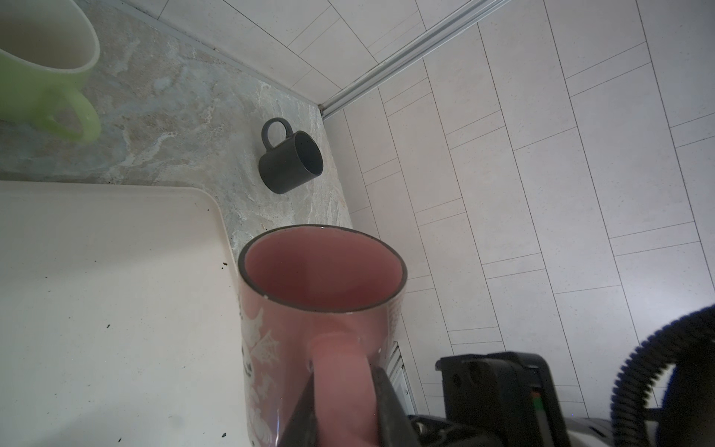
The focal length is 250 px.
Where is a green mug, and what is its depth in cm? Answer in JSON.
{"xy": [48, 36], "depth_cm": 21.5}
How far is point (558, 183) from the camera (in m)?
0.570
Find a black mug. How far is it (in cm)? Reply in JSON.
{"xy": [291, 162], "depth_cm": 44.2}
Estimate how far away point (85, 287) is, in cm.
24.5
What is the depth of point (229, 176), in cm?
42.1
